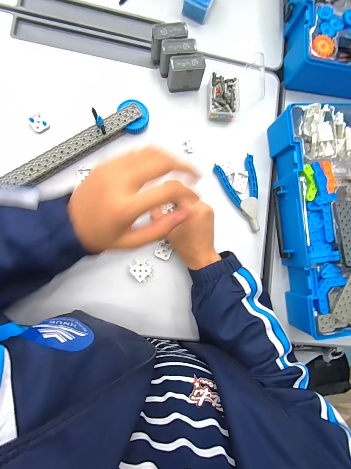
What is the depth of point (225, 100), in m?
0.391
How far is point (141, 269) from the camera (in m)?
0.367
